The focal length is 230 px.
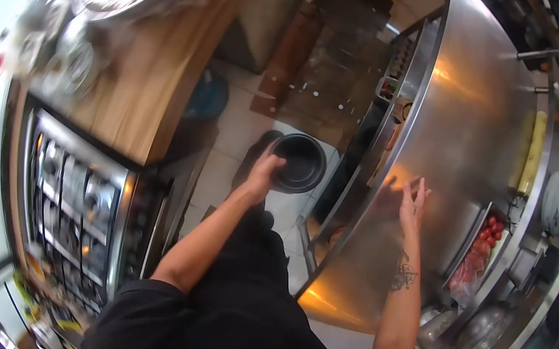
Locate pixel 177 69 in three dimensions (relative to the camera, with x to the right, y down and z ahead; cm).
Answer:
(-20.1, -21.3, 38.6)

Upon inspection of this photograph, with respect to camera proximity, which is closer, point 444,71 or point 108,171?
point 108,171

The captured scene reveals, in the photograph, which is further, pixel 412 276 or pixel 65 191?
pixel 65 191

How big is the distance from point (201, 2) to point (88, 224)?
71.5cm

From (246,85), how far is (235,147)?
375mm

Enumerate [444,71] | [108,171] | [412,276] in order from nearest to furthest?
[412,276] → [108,171] → [444,71]

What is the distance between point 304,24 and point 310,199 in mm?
1064

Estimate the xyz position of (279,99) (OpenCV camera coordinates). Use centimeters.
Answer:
(0.7, -43.0, 125.1)

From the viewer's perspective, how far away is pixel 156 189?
2.060 feet

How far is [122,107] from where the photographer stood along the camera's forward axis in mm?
392

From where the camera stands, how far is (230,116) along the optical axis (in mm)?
1283

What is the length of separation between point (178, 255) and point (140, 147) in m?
0.239

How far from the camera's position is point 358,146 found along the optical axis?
3.478 feet

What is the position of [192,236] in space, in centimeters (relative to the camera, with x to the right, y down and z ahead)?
(-16.8, 12.2, 41.0)

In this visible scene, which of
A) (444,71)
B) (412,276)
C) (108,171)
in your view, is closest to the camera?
(412,276)

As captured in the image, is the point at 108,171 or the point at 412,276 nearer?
the point at 412,276

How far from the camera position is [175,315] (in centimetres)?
18.6

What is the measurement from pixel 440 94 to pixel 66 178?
1.269m

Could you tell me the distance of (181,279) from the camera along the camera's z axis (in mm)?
358

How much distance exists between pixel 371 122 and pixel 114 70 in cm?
108.6

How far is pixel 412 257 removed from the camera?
426 mm

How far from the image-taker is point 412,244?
1.457 feet

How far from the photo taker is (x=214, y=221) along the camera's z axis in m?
0.438
